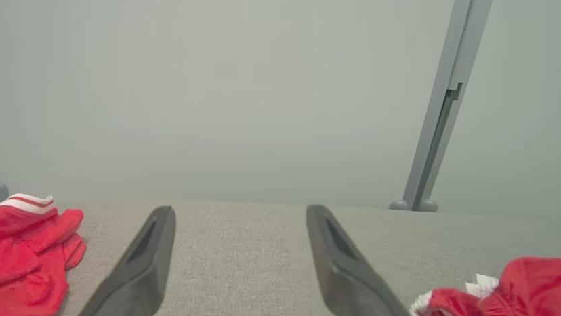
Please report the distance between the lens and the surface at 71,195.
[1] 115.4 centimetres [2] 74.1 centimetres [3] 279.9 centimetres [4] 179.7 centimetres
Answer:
2
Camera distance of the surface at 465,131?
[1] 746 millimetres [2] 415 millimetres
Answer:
1
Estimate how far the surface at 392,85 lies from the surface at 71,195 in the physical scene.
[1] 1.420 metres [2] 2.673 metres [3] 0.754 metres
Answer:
3
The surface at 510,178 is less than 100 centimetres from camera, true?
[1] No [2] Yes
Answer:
2
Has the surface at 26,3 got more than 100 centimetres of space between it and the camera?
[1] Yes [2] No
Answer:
2
